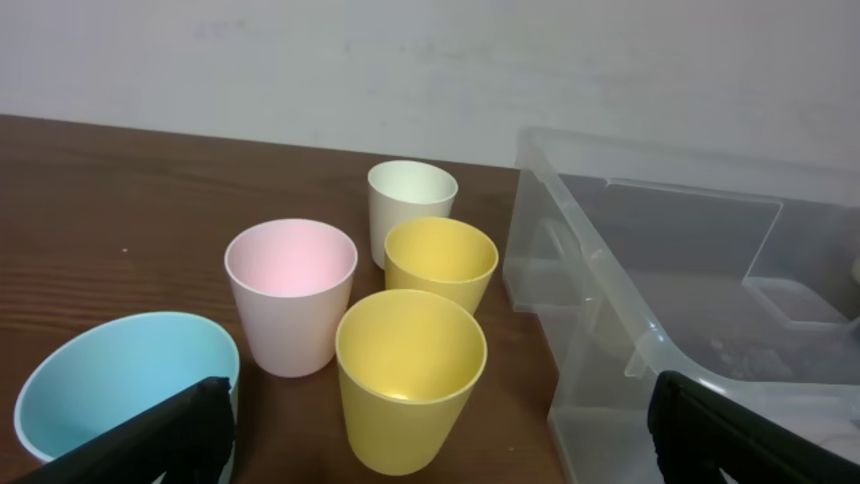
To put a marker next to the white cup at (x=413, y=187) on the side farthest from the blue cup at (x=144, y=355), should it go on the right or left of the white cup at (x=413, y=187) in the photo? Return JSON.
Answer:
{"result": "right"}
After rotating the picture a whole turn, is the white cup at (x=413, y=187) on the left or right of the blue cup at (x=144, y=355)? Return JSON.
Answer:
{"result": "right"}
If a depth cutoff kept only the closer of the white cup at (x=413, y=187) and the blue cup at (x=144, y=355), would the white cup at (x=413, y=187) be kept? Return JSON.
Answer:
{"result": "no"}
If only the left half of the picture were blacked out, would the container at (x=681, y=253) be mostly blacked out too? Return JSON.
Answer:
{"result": "no"}
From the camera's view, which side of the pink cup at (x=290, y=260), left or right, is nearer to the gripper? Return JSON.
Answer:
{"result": "right"}
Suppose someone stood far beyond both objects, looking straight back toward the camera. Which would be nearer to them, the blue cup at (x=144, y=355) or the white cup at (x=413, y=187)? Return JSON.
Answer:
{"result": "the white cup"}
